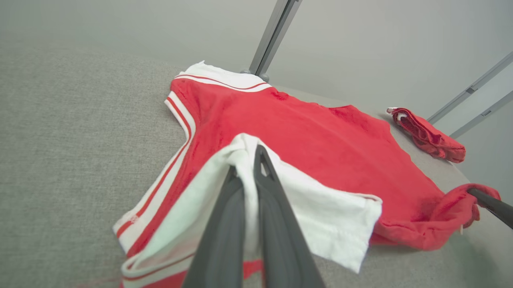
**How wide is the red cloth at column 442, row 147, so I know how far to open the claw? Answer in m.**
0.057 m wide.

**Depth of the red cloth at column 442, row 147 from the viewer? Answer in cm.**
Approximately 41.9 cm.

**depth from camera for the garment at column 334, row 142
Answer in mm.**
Roughly 290 mm from the viewpoint.

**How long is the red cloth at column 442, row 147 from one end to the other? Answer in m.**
Around 0.208 m, longest side.

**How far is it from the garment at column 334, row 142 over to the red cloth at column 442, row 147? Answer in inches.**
Close to 12.7 in.

